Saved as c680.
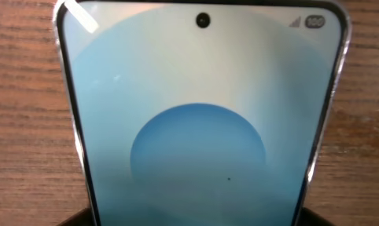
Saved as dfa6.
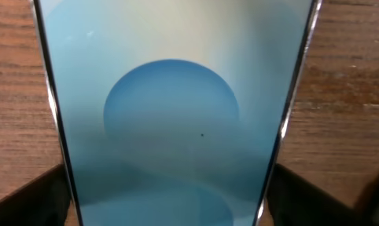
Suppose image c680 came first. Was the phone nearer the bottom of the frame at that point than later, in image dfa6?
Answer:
yes
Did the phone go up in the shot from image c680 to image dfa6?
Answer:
yes
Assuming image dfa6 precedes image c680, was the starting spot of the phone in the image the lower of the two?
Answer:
no
